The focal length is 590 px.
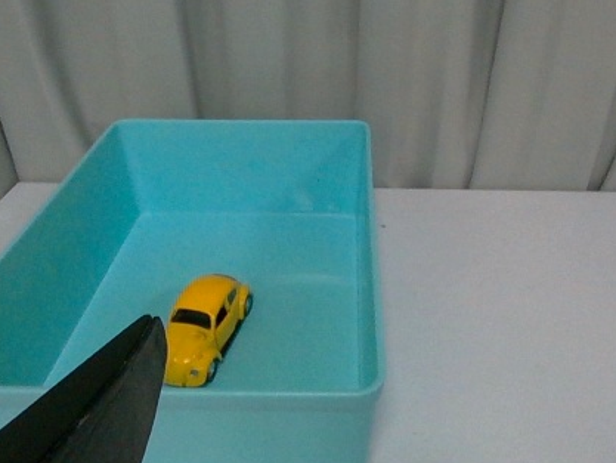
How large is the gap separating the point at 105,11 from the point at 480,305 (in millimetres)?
422

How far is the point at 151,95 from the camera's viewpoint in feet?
1.83

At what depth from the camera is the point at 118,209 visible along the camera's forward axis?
1.828 ft

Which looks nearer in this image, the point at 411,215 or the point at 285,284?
the point at 285,284

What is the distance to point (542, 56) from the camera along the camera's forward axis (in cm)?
50.7

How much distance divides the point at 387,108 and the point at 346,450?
0.33 m

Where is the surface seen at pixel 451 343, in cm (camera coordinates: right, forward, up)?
(10.9, 44.8, -8.5)

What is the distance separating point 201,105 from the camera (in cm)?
57.7

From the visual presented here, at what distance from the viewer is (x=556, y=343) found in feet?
1.47

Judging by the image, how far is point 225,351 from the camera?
0.44 meters

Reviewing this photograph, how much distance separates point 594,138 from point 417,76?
18.7cm

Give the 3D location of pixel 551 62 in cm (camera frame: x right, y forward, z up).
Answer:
(22.1, 51.4, 15.3)

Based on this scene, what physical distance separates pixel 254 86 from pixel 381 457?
34.9 centimetres

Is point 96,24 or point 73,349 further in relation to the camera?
point 96,24

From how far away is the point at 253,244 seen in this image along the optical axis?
55.6 centimetres

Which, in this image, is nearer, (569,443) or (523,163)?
(569,443)

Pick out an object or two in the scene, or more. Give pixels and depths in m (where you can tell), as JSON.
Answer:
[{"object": "yellow beetle toy", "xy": [206, 330], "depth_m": 0.396}, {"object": "turquoise bin", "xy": [370, 277]}]

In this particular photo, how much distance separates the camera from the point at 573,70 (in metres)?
0.52
